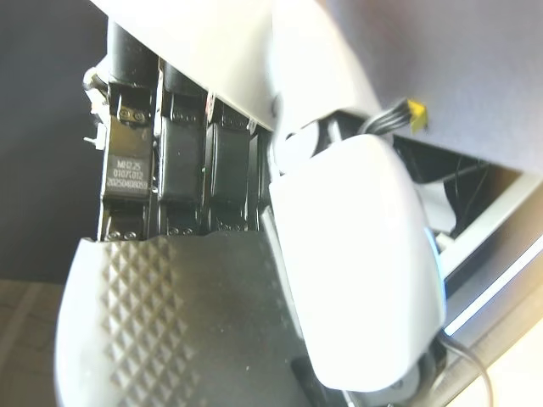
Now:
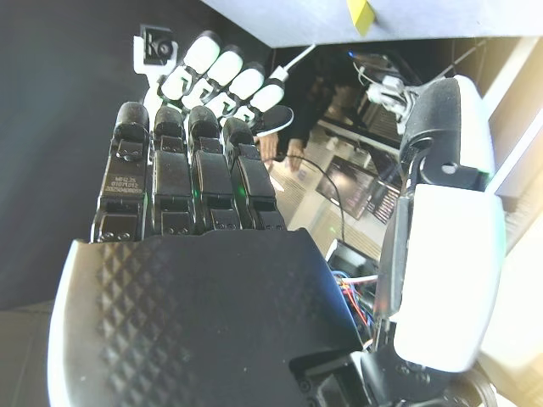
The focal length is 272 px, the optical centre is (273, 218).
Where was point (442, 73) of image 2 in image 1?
[442, 182]
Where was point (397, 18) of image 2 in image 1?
[448, 133]
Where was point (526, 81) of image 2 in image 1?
[526, 217]
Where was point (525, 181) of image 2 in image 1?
[512, 302]
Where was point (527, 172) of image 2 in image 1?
[515, 295]
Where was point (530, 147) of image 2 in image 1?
[521, 275]
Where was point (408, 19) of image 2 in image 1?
[458, 137]
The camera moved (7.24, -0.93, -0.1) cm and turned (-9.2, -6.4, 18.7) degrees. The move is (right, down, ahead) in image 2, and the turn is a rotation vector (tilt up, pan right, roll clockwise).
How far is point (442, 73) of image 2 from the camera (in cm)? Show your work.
Match in image 1: (442, 182)
Lens distortion: too large to triangulate
Depth by eye ≈ 94.0 cm
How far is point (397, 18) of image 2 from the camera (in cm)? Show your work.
Match in image 1: (448, 133)
Lens distortion: too large to triangulate
Depth by eye ≈ 31.2 cm
